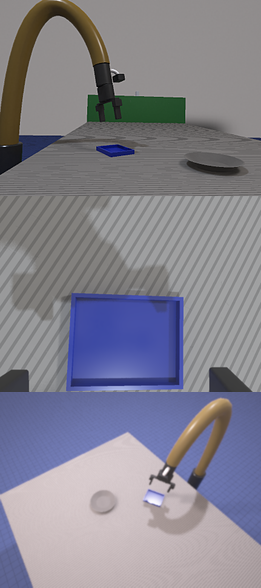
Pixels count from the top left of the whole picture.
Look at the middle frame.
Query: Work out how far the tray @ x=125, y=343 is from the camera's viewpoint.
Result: 24.4 centimeters.
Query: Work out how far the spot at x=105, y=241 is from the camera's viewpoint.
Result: 25.4 centimeters.
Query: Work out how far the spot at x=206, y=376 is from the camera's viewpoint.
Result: 25.2 centimeters.
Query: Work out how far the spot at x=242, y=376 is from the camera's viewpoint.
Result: 25.6 centimeters.
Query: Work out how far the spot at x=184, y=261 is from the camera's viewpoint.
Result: 26.1 centimeters.
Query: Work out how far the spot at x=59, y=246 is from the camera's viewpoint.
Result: 24.9 centimeters.
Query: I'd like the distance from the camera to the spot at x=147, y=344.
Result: 24.6 centimeters.
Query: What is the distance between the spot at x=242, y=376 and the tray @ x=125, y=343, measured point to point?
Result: 13.2 centimeters.
